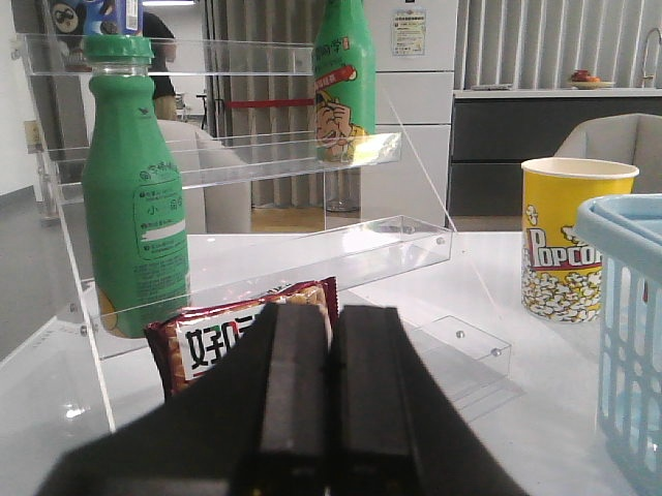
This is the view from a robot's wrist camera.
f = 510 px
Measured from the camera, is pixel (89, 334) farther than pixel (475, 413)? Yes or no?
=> no
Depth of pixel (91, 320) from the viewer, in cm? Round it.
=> around 34 cm
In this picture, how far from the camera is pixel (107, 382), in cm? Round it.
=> around 49 cm
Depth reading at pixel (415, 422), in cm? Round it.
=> around 7 cm
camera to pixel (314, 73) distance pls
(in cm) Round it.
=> around 52 cm
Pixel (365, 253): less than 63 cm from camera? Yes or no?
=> yes
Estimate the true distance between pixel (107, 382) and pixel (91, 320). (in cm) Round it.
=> around 19 cm
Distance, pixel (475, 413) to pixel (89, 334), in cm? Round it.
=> around 31 cm
